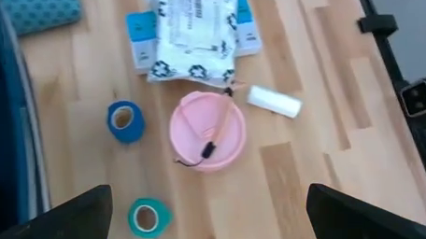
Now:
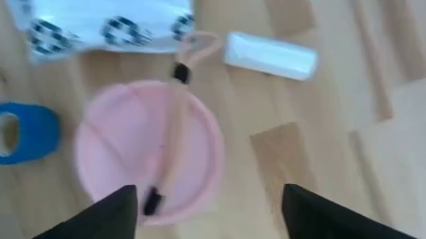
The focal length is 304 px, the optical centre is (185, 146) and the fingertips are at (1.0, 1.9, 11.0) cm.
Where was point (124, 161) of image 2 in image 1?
[194, 131]
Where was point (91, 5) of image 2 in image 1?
[186, 57]
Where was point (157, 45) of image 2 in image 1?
[213, 82]
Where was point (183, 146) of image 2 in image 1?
[227, 126]
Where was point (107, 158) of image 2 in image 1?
[185, 127]
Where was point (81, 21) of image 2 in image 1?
[180, 64]
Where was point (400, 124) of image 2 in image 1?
[355, 153]
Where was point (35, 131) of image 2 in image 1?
[135, 122]
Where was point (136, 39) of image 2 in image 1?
[204, 76]
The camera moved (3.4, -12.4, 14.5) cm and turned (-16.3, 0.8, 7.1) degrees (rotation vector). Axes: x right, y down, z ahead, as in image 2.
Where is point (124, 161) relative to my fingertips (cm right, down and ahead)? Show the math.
In image 1: (194, 131)
Lens distortion: small
Corrected for the turn = (194, 131) rotated by (16.3, -0.8, -7.1) degrees = (183, 40)
Shift in y = 40 - 161 = -121 px
Pixels from centre = 40 - 146 = -106 px
Depth = (focal length * move down - pixels from centre * move ahead) / shift = (304 * (-12.4) - (-106) * 14.5) / (-121) = (-3769.6 - (-1537)) / (-121) = -2232.6 / (-121) = 18.5 cm
Right of the camera = (x - centre x) * depth / focal length = (124 - 185) * 18.5 / 304 = -3.7 cm
Down from the camera = (y - centre y) * depth / focal length = (161 - 146) * 18.5 / 304 = 0.9 cm
From the fingertips = (right, down, depth) - fingertips = (-3.7, 0.9, 18.5) - (1.0, 1.9, 11.0) = (-4.7, -1.0, 7.5) cm
Between the fingers? no
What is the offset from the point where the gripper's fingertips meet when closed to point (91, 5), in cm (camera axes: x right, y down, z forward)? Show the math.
In image 1: (186, 57)
Lens distortion: small
Corrected for the turn = (186, 57) rotated by (16.3, -0.8, -7.1) degrees = (163, -47)
Shift in x = 163 - 91 = 72 px
Pixels from centre = 163 - 185 = -22 px
Depth = (focal length * move right - pixels from centre * move ahead) / shift = (304 * 3.4 - (-22) * 14.5) / 72 = (1033.6 - (-319)) / 72 = 1352.6 / 72 = 18.8 cm
Right of the camera = (x - centre x) * depth / focal length = (91 - 185) * 18.8 / 304 = -5.8 cm
Down from the camera = (y - centre y) * depth / focal length = (5 - 146) * 18.8 / 304 = -8.7 cm
From the fingertips = (right, down, depth) - fingertips = (-5.8, -8.7, 18.8) - (1.0, 1.9, 11.0) = (-6.8, -10.6, 7.8) cm
Between the fingers? no
